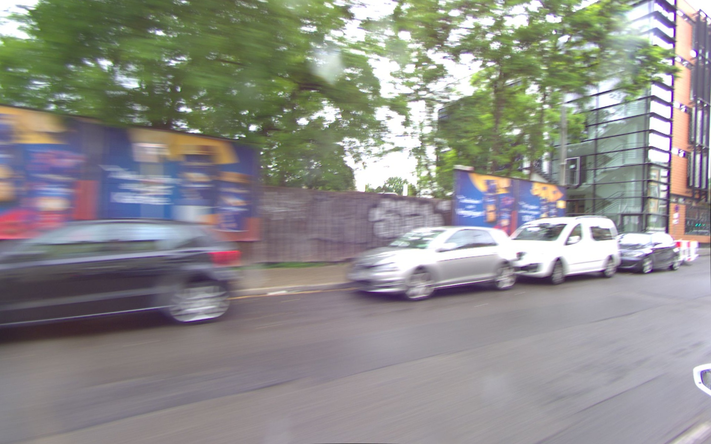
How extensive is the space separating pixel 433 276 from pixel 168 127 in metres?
6.96

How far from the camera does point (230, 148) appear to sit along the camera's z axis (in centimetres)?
950

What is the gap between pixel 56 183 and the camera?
25.3 ft

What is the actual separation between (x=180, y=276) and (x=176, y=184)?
4822mm

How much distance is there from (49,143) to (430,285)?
839 cm

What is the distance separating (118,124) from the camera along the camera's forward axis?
810 cm

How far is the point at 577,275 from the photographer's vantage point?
408 inches

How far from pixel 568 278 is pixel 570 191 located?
25982mm

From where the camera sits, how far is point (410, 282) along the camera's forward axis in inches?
274

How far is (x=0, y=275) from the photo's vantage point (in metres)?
3.99

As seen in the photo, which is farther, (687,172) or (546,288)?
(687,172)

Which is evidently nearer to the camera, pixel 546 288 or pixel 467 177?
pixel 546 288

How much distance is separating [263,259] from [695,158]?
33.6 m

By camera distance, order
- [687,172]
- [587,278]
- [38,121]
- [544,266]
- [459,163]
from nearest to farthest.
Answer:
[38,121] < [544,266] < [587,278] < [459,163] < [687,172]

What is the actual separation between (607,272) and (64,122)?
1450 cm

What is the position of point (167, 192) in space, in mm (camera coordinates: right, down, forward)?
(-4593, -736, 8790)

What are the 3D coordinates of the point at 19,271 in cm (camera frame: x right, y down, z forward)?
(-381, 50, 410)

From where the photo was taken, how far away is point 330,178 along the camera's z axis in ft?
31.7

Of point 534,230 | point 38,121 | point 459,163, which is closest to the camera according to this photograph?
point 38,121

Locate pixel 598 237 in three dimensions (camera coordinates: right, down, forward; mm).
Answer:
(7130, 376, 10813)

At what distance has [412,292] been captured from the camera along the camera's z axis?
703cm

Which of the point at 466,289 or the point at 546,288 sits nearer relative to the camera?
the point at 466,289

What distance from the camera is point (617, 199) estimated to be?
2512 cm
